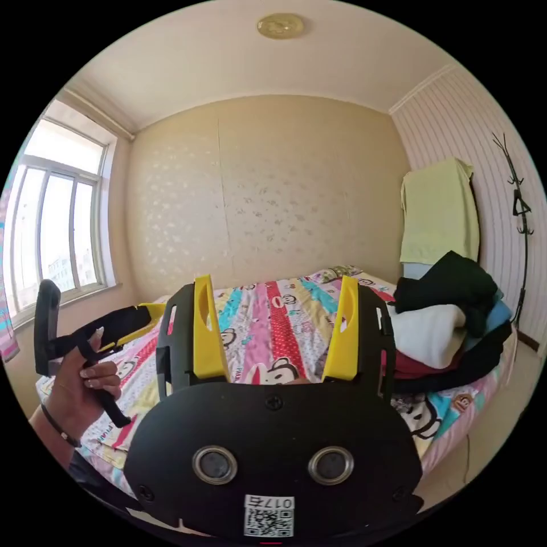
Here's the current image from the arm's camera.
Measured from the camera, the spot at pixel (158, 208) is 131.0 centimeters away.
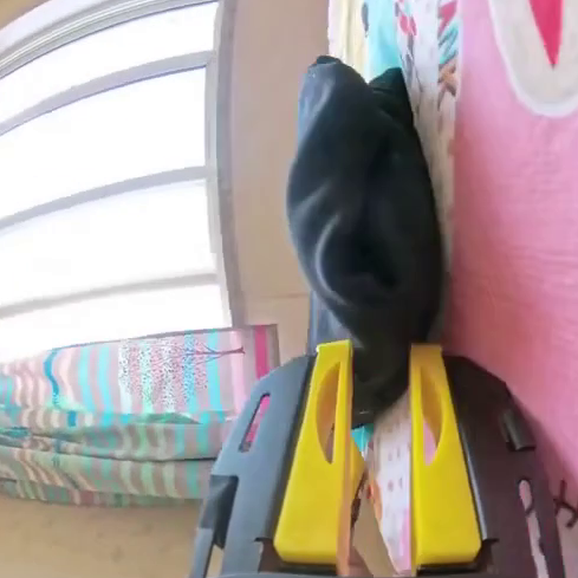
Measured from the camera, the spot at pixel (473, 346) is 9.9 centimeters away.
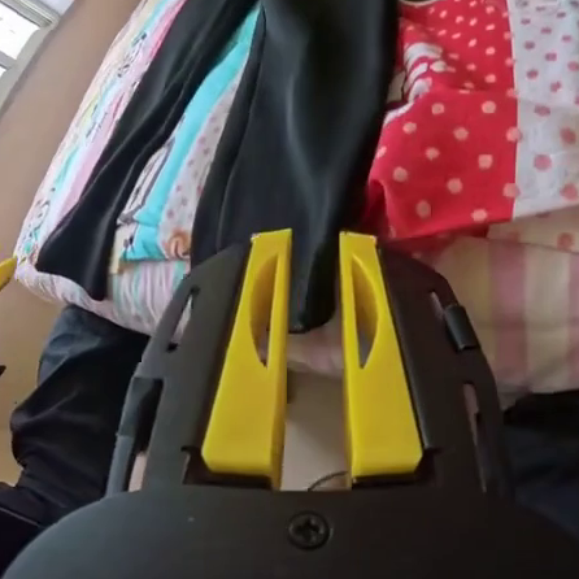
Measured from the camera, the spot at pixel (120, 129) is 54.8 centimeters away.
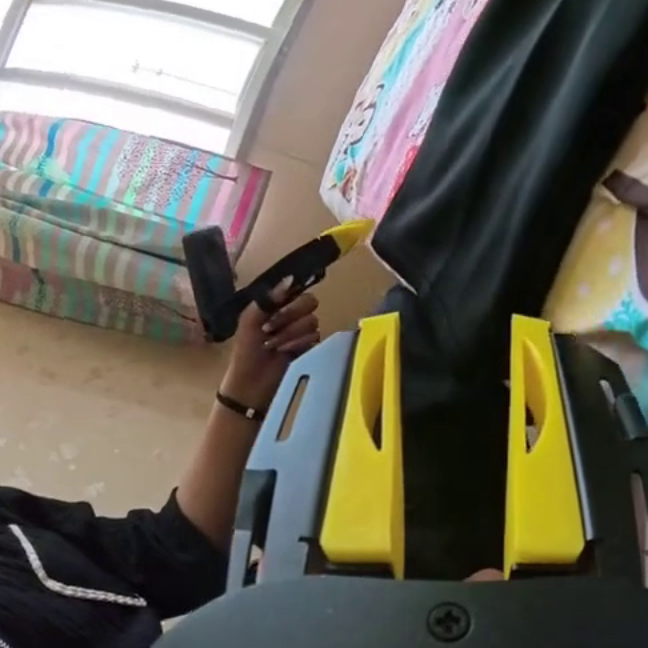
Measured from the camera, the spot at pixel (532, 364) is 8.7 centimeters away.
